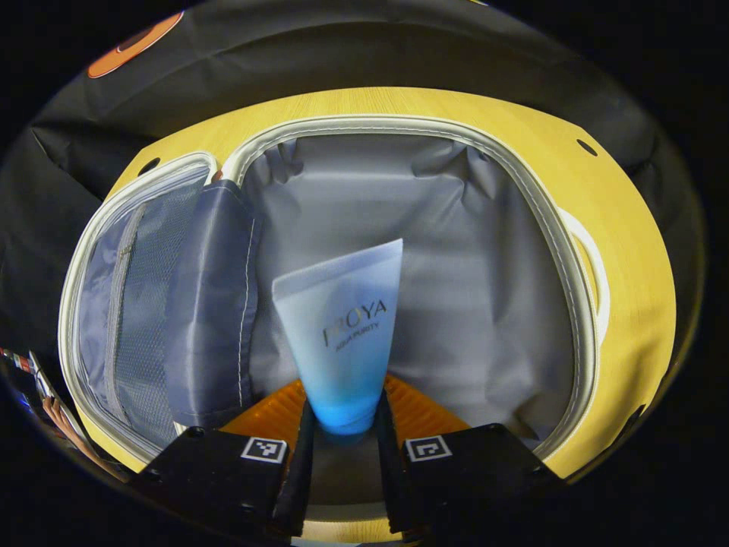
Input: Work out how far the spot at (402, 219) is from the camera's viewpoint. Give it in centimetres. Tell me briefly.
Output: From the lens, the spot at (402, 219) is about 17.8cm away.
Input: For the log: distance between the spot at (373, 172) and the spot at (399, 160), in centimetres? Use a full sentence.
Output: The vector from the spot at (373, 172) to the spot at (399, 160) has a length of 2.4cm.
Input: which one is more distant the spot at (399, 160) or the spot at (347, 136)
Use a full sentence.
Output: Ranking the spot at (399, 160) and the spot at (347, 136) by depth, the farther comes out as the spot at (399, 160).
Input: I need to know: is the spot at (458, 338) nearer the camera than the spot at (430, 226) is? True or false?
Output: True.
Input: Please give distance of the spot at (347, 136) from the spot at (255, 412). Give it in centimetres. Use a full sentence.
Output: The spot at (347, 136) and the spot at (255, 412) sit about 20.0cm from each other.
Input: the spot at (373, 172) further than 9cm from cam
True or false?
Output: True.
